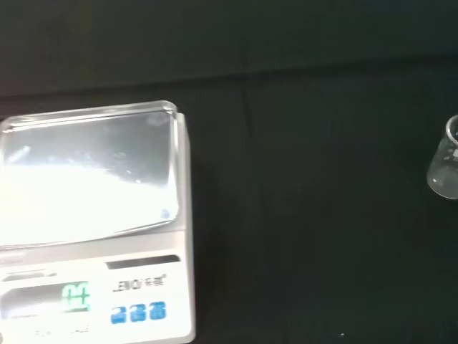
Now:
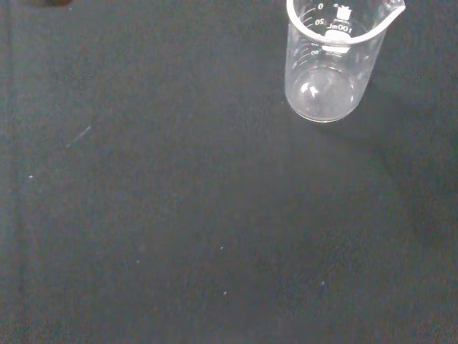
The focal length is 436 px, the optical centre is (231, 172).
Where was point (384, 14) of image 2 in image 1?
out of view
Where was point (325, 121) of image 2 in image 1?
[453, 198]
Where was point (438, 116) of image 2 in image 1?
out of view
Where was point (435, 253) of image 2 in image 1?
out of view
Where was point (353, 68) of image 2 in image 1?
out of view
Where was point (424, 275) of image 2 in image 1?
out of view
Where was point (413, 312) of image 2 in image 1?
out of view
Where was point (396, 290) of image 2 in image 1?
out of view
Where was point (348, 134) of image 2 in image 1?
out of view
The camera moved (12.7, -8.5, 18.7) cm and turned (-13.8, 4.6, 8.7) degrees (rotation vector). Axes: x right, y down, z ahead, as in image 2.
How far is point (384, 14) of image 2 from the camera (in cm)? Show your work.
Match in image 1: out of view, so can't triangulate
Depth: about 23.2 cm
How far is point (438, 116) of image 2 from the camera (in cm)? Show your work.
Match in image 1: out of view, so can't triangulate
Depth: about 28.1 cm
